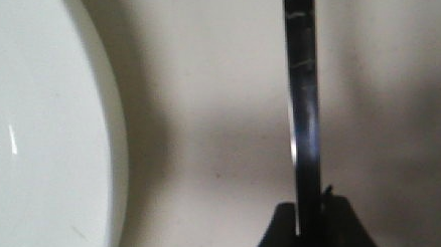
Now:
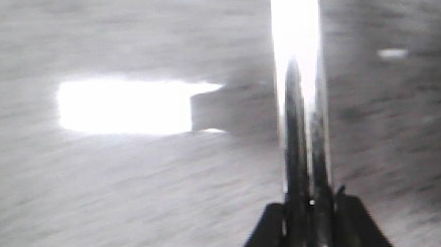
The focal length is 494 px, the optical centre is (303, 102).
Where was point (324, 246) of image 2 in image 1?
moved
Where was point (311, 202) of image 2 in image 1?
moved
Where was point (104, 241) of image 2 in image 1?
out of view
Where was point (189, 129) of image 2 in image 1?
out of view
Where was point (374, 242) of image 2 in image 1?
on the gripper
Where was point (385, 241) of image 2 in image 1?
on the gripper
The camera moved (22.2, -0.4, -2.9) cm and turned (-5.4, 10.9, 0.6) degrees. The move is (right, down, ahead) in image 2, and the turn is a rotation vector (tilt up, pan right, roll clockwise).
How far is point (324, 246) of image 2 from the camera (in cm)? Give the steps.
Match in image 1: it moved, so can't triangulate
Depth by eye ≈ 10.5 cm
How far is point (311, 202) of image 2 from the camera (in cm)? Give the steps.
Match in image 1: it moved, so can't triangulate
Depth by eye ≈ 10.7 cm
